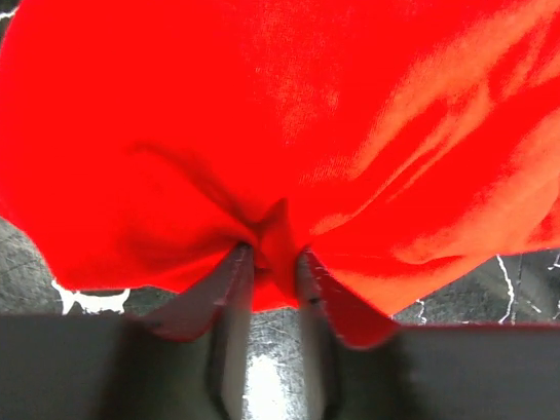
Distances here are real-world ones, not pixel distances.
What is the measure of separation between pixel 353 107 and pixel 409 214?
0.048 meters

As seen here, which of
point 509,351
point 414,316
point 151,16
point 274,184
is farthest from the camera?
point 414,316

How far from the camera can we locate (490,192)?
0.522 feet

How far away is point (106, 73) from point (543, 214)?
0.189m

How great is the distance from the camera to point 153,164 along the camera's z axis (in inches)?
5.00

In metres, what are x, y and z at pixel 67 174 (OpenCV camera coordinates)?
(-0.065, -0.011, 0.122)

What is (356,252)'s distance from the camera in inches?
6.05

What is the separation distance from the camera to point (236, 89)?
0.124m

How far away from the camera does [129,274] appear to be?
0.136m

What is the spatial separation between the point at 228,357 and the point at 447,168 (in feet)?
0.386

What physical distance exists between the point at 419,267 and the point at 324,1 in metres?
0.109

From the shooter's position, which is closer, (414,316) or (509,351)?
(509,351)

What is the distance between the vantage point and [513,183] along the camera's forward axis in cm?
16.0

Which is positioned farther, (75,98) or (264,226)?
(264,226)

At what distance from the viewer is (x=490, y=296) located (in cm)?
21.2

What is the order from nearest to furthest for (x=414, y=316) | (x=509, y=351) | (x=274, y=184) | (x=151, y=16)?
1. (x=509, y=351)
2. (x=151, y=16)
3. (x=274, y=184)
4. (x=414, y=316)

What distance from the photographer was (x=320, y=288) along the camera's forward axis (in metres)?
0.101

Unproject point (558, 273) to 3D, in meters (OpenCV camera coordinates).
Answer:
(0.157, 0.036, 0.224)

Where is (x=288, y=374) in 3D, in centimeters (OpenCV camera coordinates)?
(0.4, 7.6, 18.5)

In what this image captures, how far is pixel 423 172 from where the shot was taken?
0.154 m

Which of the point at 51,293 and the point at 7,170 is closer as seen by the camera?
the point at 7,170

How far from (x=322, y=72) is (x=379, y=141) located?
31 mm
